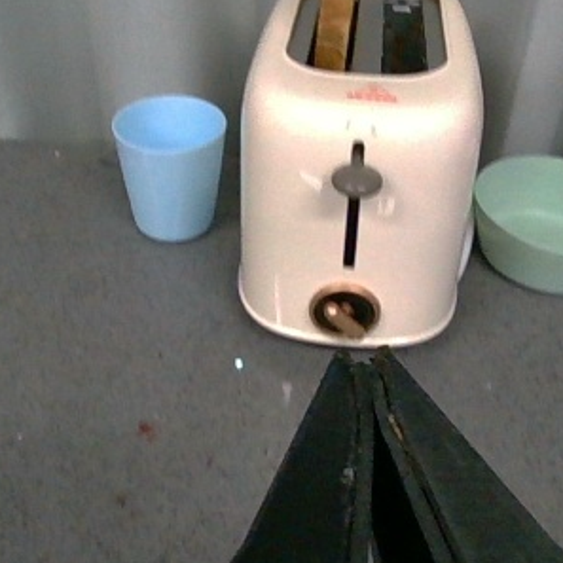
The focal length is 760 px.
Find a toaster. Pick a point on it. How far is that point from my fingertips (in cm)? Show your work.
Where the fingertips would meet: pixel (348, 375), depth ~ 10.2 cm
Toaster: pixel (361, 156), depth ~ 36.6 cm
Forward = object depth - fingertip depth = 36.6 - 10.2 = 26.4 cm
Right of the fingertips ~ 2.9 cm
Down from the fingertips ~ -5.0 cm
Distance = sqrt(forward**2 + right**2 + down**2) = sqrt(26.4**2 + 2.9**2 + (-5.0)**2) = 27.0 cm
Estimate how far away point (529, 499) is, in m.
0.38
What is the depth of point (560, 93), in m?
0.58
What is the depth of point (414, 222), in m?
0.39
